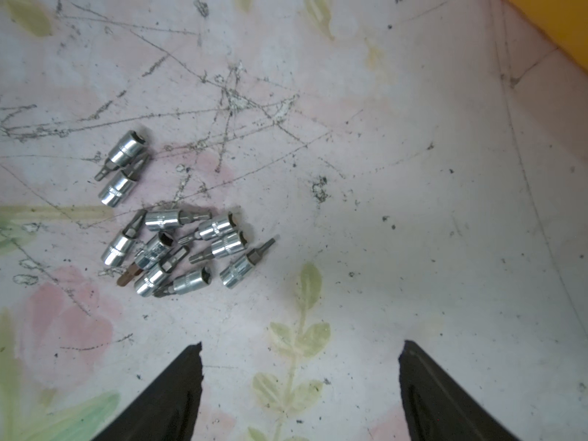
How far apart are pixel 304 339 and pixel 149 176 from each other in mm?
124

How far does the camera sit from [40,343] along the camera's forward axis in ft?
0.509

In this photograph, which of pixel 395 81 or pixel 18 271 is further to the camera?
pixel 18 271

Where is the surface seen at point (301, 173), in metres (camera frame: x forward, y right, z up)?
(0.136, 0.004, 0.024)

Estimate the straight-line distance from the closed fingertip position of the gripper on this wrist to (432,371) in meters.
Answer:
0.046

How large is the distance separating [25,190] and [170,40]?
0.386 ft

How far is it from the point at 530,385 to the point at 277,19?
23.4 cm

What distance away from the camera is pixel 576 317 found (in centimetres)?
13.3

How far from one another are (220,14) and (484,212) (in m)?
0.174

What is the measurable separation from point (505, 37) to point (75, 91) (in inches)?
9.19

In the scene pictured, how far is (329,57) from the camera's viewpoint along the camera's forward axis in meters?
0.129

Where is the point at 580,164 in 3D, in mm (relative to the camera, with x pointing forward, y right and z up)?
(126, 151, 28)

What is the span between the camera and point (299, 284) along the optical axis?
0.141 m

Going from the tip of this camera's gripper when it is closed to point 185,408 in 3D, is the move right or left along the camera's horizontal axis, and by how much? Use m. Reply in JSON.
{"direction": "left", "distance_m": 0.039}

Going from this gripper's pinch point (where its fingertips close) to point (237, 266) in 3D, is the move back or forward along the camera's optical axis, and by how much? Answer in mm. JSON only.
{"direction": "forward", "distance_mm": 38}

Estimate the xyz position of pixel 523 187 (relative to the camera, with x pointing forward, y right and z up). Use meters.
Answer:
(0.129, 0.122, 0.017)

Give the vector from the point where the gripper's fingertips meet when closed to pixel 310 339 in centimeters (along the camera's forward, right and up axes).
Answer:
(4.8, 0.7, -1.5)

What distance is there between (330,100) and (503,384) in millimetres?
177

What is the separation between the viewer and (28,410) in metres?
0.160

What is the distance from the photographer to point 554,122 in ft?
0.410

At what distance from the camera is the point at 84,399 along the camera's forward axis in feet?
0.514

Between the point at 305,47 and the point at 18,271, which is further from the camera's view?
the point at 18,271

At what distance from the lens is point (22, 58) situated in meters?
0.140

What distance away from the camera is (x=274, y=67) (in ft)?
0.431
